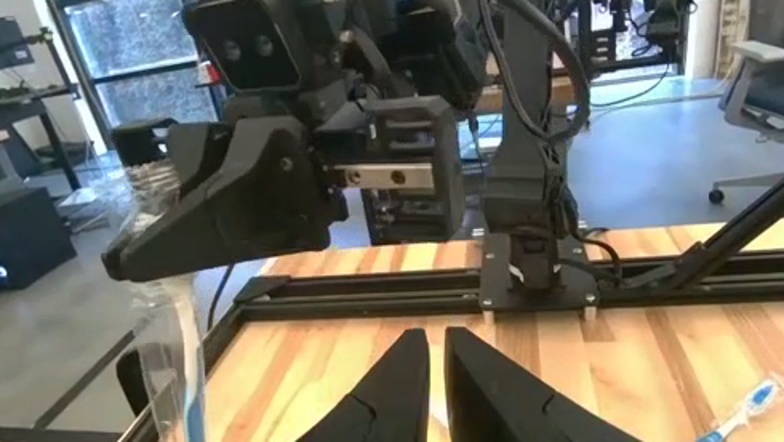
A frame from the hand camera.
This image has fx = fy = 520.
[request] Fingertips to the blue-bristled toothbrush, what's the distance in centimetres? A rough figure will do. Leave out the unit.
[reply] 41
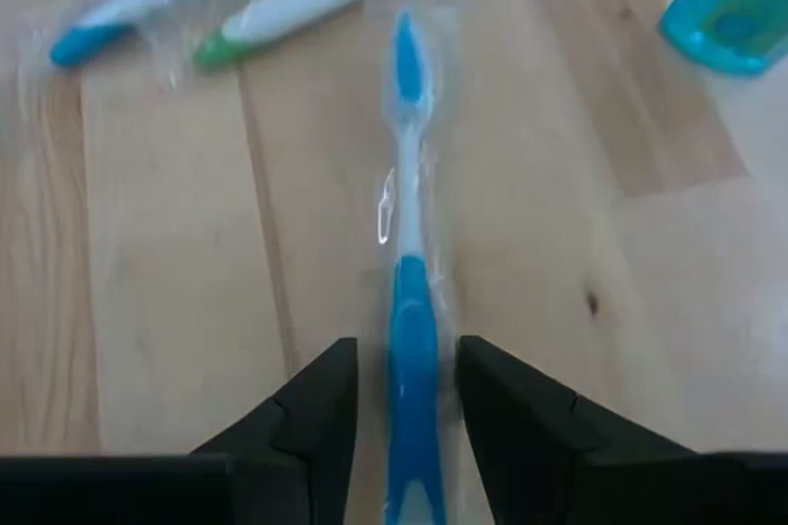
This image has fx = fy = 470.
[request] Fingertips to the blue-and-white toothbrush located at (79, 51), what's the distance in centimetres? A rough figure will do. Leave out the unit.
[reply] 12
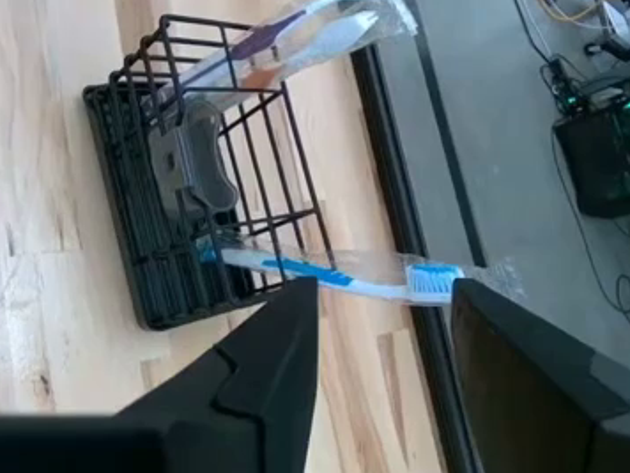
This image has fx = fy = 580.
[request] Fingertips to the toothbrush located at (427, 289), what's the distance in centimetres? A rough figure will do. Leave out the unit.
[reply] 16
